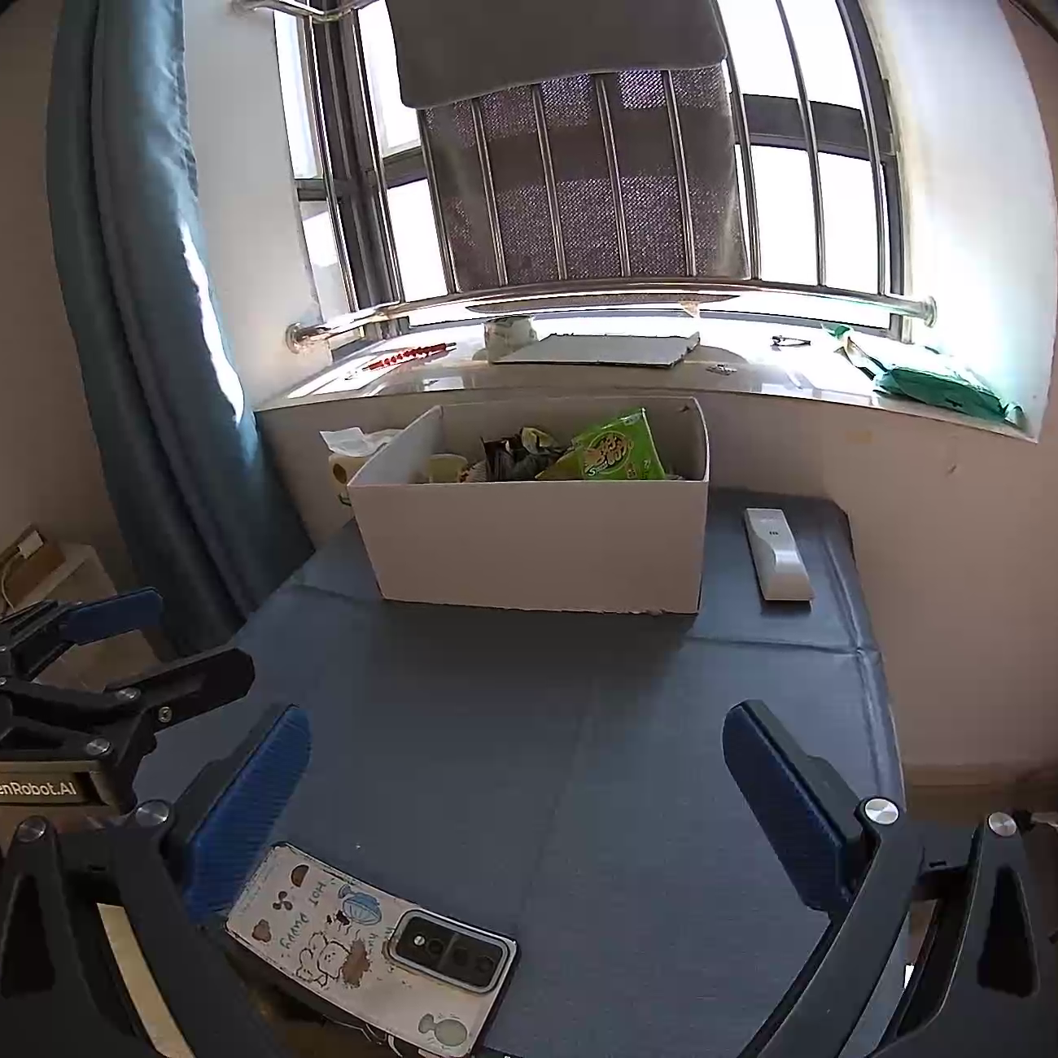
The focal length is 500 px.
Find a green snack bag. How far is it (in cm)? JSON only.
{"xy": [618, 449], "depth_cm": 41.8}
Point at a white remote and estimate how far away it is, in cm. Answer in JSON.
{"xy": [785, 582], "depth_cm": 37.4}
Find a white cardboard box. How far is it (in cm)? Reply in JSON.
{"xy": [509, 545], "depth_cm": 39.0}
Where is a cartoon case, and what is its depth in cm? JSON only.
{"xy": [310, 920], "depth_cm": 20.9}
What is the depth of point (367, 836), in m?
0.27
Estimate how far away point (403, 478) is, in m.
0.49
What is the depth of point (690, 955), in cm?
18.3
